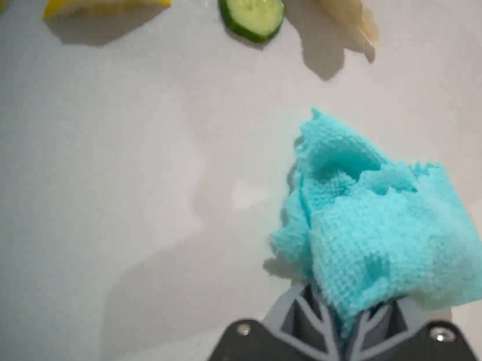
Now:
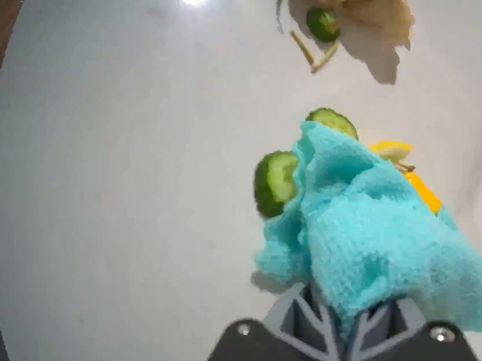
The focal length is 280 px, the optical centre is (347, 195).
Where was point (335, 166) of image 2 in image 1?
moved
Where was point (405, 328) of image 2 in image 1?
on the gripper
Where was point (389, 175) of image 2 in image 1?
moved
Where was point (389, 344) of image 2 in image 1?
on the gripper
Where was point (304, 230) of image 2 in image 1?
moved
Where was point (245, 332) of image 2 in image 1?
on the gripper
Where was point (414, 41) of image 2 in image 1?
out of view
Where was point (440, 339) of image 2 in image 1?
on the gripper
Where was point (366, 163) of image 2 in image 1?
moved
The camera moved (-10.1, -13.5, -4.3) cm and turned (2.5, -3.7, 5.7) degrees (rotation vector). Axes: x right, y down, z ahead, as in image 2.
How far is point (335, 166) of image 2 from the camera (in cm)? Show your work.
Same point in image 1: it moved, so can't triangulate
Depth ≈ 10.3 cm
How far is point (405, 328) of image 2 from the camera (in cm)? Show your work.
Same point in image 1: it moves with the camera, so can't triangulate
Depth ≈ 7.3 cm
